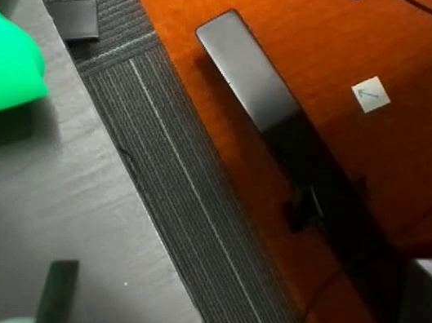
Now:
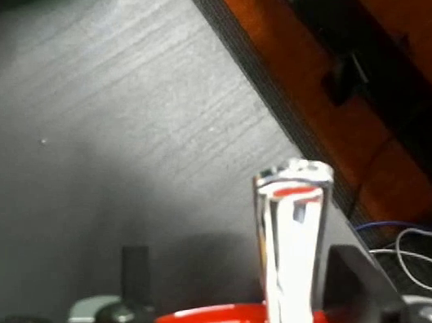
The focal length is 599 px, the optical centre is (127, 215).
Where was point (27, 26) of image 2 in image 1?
out of view
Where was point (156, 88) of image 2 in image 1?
[83, 240]
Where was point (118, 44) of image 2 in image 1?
[56, 196]
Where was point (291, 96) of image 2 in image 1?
[252, 217]
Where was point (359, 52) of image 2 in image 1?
[319, 187]
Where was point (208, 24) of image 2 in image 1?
[137, 190]
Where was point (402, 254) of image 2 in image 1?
out of view
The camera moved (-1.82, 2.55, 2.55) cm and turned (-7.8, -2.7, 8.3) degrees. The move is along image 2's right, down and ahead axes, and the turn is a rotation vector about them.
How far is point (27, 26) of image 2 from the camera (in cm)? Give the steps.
Same point in image 1: out of view, so can't triangulate
Depth by eye ~ 22.7 cm
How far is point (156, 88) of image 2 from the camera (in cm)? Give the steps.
Same point in image 1: (83, 240)
Lens distortion: small
With the camera's turn undone = (83, 240) rotated by (7.8, 2.7, -8.3) degrees = (109, 163)
Parallax in y = 163 - 88 = 75 px
Pixels from centre = 163 - 215 = -52 px
Depth = (focal length * move down - pixels from centre * move ahead) / parallax = (599 * 2.55 - (-52) * 2.55) / 75 = (1527.45 - (-132.6)) / 75 = 1660.05 / 75 = 22.1 cm
